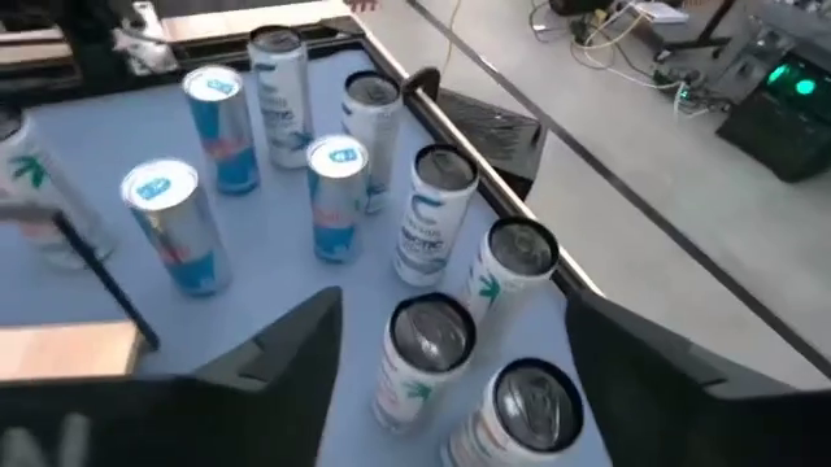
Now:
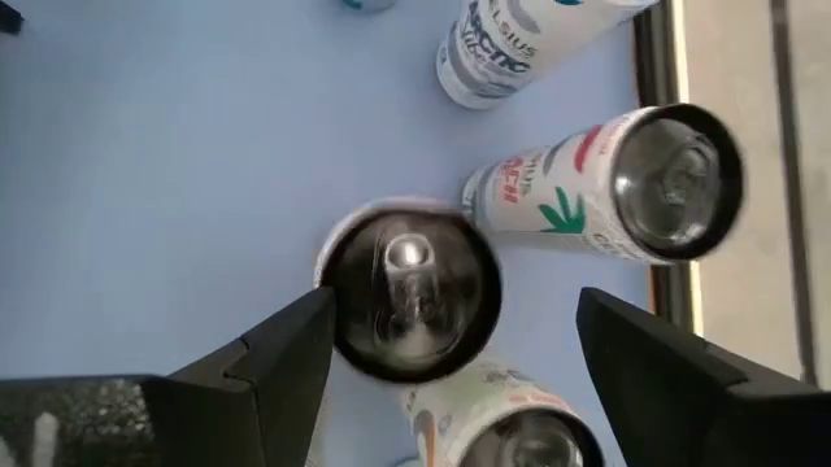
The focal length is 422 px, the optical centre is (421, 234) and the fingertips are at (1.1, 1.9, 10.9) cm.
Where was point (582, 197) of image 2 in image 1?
[489, 271]
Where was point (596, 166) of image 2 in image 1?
[485, 255]
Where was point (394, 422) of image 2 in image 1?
out of view
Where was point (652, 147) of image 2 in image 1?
[503, 237]
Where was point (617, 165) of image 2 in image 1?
[492, 250]
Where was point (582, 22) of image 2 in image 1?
[451, 210]
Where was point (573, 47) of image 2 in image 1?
[457, 222]
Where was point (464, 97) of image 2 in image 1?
[421, 280]
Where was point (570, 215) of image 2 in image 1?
[490, 283]
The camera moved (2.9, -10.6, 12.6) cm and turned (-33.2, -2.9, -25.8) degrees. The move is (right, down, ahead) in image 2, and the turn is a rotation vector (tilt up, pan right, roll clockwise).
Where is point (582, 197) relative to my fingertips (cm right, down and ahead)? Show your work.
Match in image 1: (489, 271)
Lens distortion: small
Corrected for the turn = (489, 271) rotated by (33.2, 2.9, 25.8) degrees = (553, 54)
Shift in y = 54 - 197 = -143 px
Pixels from centre = 54 - 234 = -180 px
Depth = (focal length · move down - pixels from centre · move ahead) / shift = (422 · (-10.6) - (-180) · 12.6) / (-143) = (-4473.2 - (-2268)) / (-143) = -2205.2 / (-143) = 15.4 cm
Right of the camera = (x - centre x) · depth / focal length = (582 - 421) · 15.4 / 422 = 5.9 cm
Down from the camera = (y - centre y) · depth / focal length = (197 - 234) · 15.4 / 422 = -1.4 cm
Offset = (right, down, depth) - fingertips = (5.9, -1.4, 15.4) - (1.1, 1.9, 10.9) = (4.8, -3.3, 4.5) cm
Would closing now pinch that exact spot? no
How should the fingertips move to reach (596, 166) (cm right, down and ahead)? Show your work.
Match in image 1: (485, 255)
Lens distortion: small
Corrected for the turn = (485, 255) rotated by (33.2, 2.9, 25.8) degrees = (560, 34)
Shift in y = 34 - 166 = -132 px
Pixels from centre = 34 - 234 = -200 px
Depth = (focal length · move down - pixels from centre · move ahead) / shift = (422 · (-10.6) - (-200) · 12.6) / (-132) = (-4473.2 - (-2520)) / (-132) = -1953.2 / (-132) = 14.8 cm
Right of the camera = (x - centre x) · depth / focal length = (596 - 421) · 14.8 / 422 = 6.1 cm
Down from the camera = (y - centre y) · depth / focal length = (166 - 234) · 14.8 / 422 = -2.4 cm
Offset = (right, down, depth) - fingertips = (6.1, -2.4, 14.8) - (1.1, 1.9, 10.9) = (5.0, -4.3, 3.9) cm
Would closing now pinch that exact spot? no
